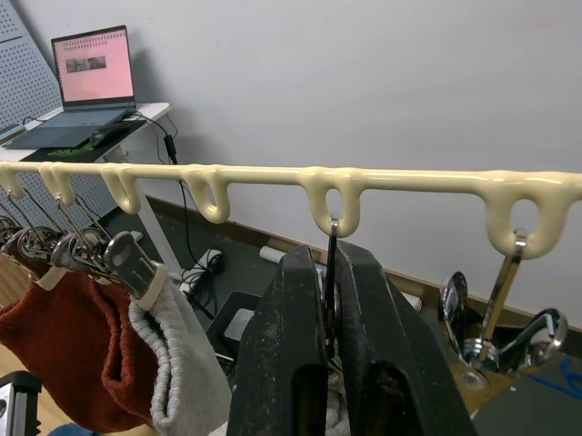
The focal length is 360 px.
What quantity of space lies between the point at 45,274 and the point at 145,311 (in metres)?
0.070

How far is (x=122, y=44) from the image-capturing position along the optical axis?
3.456ft

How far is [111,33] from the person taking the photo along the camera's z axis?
3.483ft

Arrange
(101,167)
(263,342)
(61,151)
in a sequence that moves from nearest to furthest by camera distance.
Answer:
(263,342)
(101,167)
(61,151)

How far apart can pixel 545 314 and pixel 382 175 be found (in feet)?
0.695

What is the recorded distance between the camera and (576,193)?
0.076m

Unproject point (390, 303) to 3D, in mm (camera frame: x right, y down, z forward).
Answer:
(19, 17, 70)

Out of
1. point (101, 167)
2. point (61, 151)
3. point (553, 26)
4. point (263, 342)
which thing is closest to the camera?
point (263, 342)

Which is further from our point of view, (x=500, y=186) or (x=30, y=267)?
(x=30, y=267)

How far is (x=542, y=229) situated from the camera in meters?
0.086

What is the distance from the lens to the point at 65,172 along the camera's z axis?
0.140 meters

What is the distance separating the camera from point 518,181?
0.278 feet

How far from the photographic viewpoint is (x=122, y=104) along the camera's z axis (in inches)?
43.04

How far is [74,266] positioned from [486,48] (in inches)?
28.84

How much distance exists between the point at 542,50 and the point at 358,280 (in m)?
0.723

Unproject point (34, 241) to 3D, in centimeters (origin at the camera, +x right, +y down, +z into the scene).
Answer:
(-12.4, 1.2, 16.8)

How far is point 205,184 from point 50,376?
17.9cm

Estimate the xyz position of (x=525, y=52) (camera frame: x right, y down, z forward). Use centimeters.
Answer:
(40.5, -28.4, 60.7)

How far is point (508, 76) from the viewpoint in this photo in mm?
641

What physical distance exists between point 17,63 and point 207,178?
158.6 cm

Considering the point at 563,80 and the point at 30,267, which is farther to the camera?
the point at 563,80

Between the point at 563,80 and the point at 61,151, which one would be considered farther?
the point at 61,151

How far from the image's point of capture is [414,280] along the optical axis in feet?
3.370
